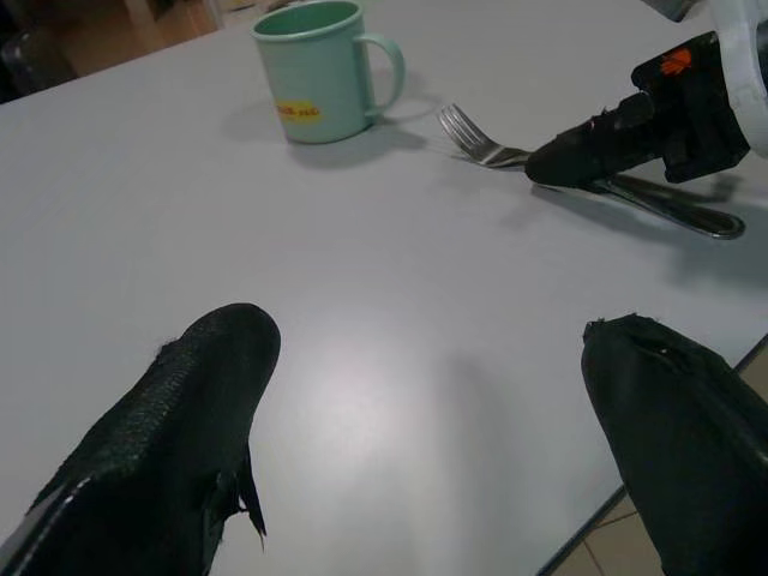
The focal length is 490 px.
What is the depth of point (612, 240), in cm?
23.9
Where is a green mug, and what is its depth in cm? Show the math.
Location: (321, 69)
Endpoints: (270, 88), (398, 46)
Span in pixels = sqrt((398 - 270)**2 + (88 - 46)**2) = 135 px
Real span ~ 9.3 cm
Depth = focal length * real span / span in pixels = 490 * 9.3 / 135 = 33.8 cm
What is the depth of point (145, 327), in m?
0.248
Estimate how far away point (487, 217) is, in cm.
27.0
